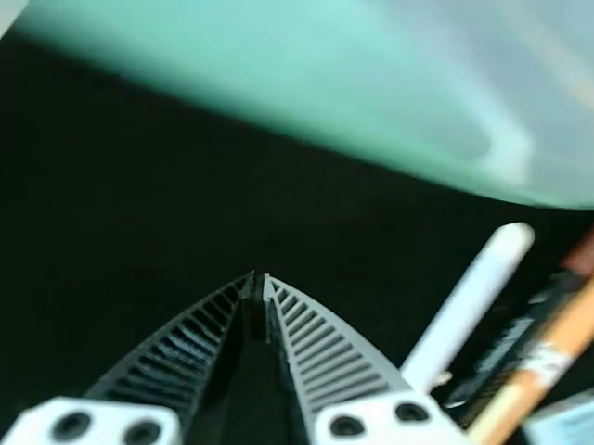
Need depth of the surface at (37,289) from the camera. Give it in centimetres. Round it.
Approx. 20cm.
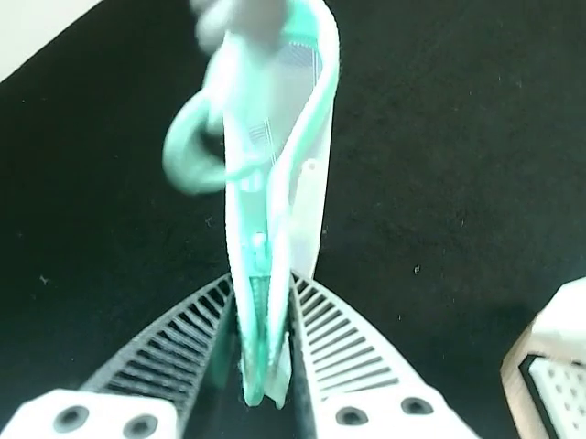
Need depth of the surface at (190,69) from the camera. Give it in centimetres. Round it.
Approx. 36cm.
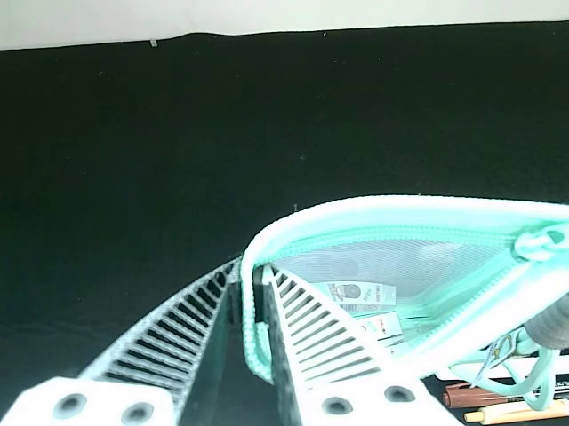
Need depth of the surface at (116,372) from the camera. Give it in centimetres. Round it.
Approx. 8cm.
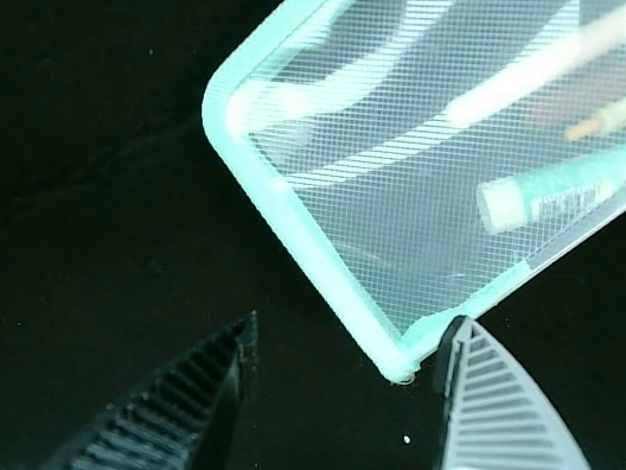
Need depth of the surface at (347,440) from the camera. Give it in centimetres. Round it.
Approx. 25cm.
